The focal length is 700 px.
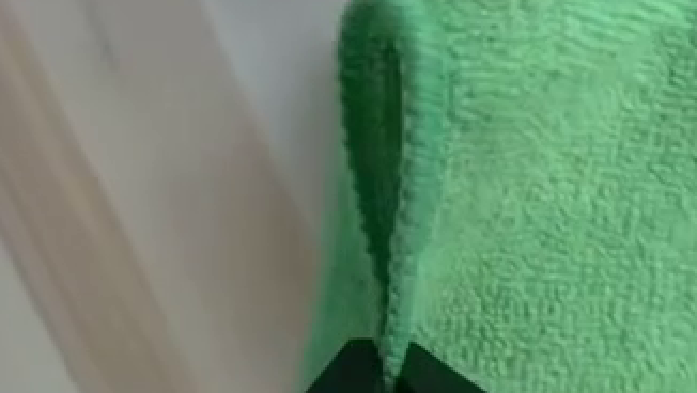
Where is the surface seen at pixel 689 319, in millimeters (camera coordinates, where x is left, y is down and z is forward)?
(-71, 26, 144)

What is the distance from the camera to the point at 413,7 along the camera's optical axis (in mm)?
134

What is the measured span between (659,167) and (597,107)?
18mm

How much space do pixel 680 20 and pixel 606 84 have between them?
1.8 centimetres

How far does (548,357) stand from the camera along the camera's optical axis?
14.4 cm

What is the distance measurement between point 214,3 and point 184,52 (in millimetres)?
13

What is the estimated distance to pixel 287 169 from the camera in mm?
164

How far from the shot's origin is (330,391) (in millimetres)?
84

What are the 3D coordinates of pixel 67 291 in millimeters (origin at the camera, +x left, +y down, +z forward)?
(73, 25, 178)

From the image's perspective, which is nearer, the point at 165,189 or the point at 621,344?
the point at 621,344

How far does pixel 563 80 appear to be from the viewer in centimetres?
13.8

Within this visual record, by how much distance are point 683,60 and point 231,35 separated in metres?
0.096

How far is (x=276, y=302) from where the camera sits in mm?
167

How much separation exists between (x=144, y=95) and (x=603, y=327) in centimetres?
11.8

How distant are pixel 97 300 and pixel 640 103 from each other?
0.135 m

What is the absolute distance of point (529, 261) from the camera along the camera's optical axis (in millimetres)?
143

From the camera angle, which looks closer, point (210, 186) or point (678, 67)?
point (678, 67)

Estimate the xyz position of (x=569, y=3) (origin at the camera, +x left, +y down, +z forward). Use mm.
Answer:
(-42, -36, 136)

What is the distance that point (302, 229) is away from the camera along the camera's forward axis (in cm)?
16.5

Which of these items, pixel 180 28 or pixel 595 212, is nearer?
pixel 595 212

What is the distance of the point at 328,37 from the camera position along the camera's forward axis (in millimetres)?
160
